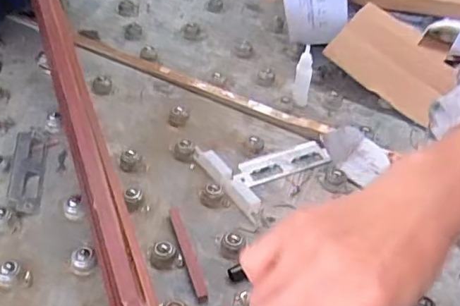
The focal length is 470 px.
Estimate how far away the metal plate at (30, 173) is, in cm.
57.4
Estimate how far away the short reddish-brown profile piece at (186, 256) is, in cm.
50.2
